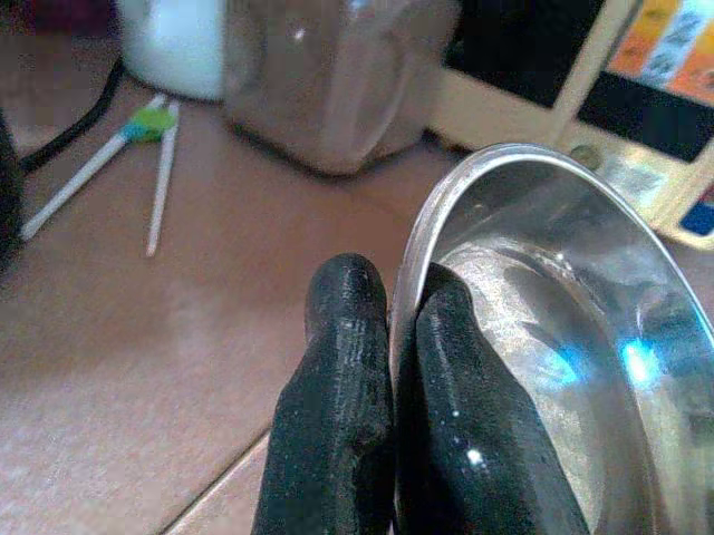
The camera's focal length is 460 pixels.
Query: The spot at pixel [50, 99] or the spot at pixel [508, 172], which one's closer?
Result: The spot at pixel [508, 172].
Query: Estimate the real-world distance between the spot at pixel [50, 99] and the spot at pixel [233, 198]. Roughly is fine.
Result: 14cm.
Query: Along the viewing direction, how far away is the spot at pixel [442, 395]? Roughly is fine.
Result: 6cm.
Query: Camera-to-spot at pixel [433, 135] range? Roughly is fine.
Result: 34cm.
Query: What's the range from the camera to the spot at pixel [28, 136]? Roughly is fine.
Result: 24cm.
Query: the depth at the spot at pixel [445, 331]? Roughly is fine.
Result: 7cm.
